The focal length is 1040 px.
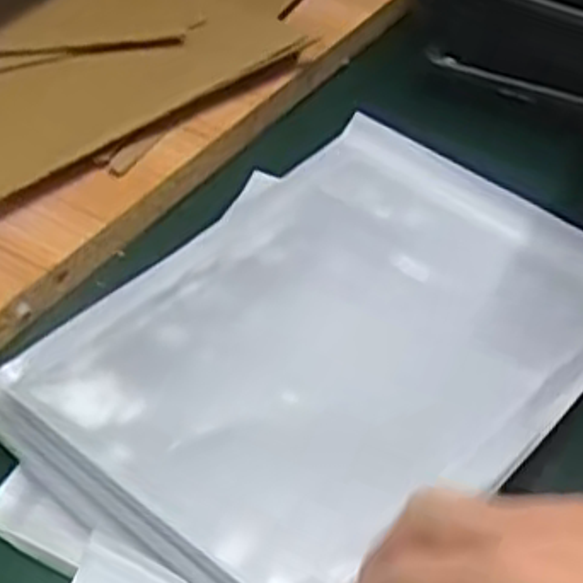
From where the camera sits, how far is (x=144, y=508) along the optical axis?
0.420 metres

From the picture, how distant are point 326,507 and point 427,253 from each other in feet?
0.597

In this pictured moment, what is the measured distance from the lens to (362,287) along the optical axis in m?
0.541

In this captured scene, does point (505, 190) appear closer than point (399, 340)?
No

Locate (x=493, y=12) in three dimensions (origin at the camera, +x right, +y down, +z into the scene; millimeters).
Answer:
(128, -177, 685)

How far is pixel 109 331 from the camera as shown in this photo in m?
0.493

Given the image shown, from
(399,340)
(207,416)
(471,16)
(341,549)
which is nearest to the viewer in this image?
(341,549)

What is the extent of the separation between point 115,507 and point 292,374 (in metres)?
0.106

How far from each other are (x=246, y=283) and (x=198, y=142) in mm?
134

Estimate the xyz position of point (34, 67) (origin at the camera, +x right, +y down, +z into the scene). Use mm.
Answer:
(-154, -134, 627)

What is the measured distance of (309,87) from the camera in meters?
0.690

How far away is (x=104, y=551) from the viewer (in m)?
0.419

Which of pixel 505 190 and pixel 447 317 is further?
pixel 505 190

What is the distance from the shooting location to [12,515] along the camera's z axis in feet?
1.448

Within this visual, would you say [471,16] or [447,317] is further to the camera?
[471,16]

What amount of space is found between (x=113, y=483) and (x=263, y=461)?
0.210ft

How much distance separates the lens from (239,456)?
0.443 m

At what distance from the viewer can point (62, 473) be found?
17.37 inches

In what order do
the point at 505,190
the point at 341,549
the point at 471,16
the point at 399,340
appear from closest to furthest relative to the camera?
the point at 341,549, the point at 399,340, the point at 505,190, the point at 471,16

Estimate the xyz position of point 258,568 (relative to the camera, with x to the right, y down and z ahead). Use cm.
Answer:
(-1.3, 10.8, 40.2)

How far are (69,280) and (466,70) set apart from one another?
1.058 feet

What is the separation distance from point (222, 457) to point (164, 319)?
0.089 meters

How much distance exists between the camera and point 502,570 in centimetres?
30.0
